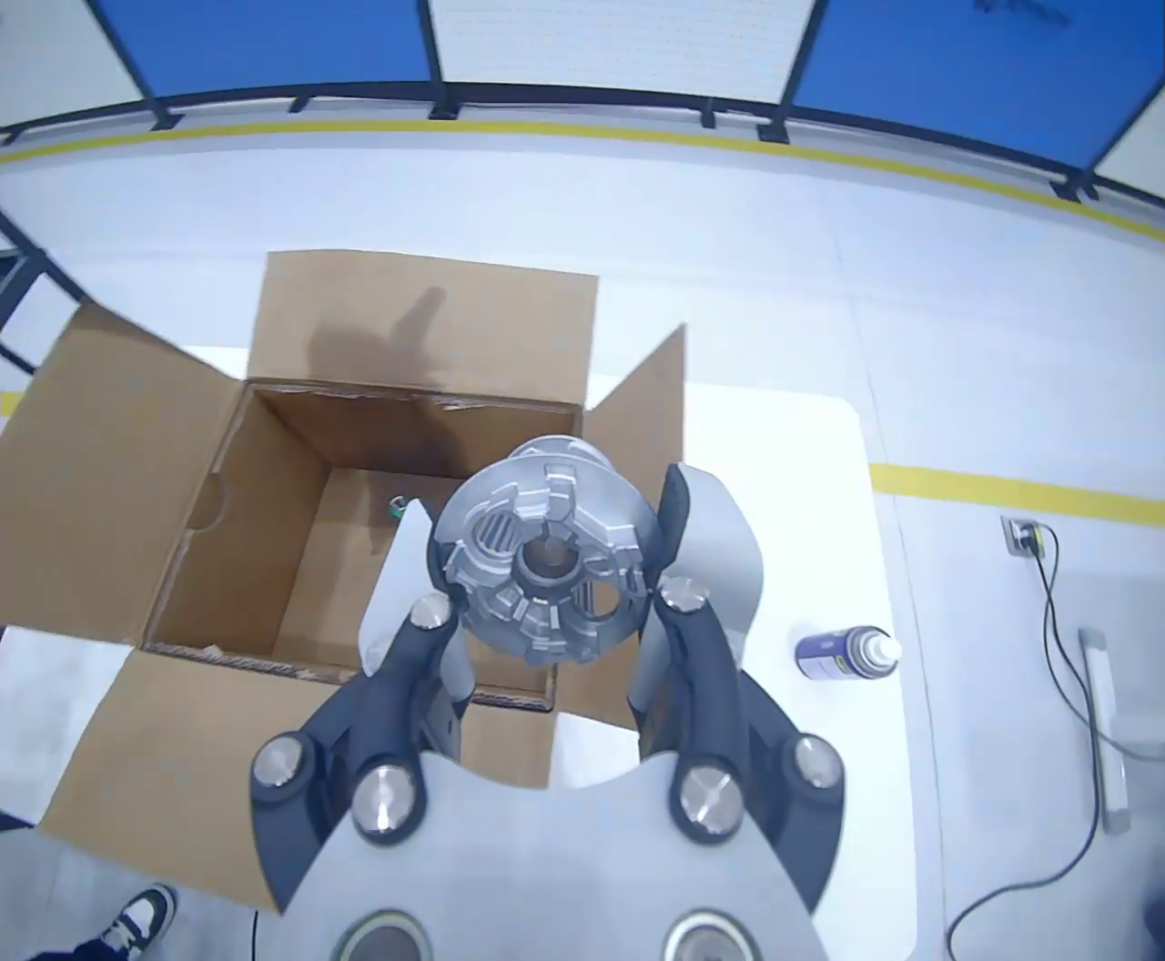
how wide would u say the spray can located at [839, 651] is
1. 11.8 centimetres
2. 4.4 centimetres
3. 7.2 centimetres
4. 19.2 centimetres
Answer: 2. 4.4 centimetres
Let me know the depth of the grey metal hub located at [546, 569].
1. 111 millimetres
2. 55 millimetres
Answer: 1. 111 millimetres
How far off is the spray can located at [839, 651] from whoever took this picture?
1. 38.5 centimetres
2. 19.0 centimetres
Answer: 1. 38.5 centimetres
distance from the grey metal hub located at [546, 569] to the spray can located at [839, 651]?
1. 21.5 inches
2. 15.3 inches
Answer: 2. 15.3 inches
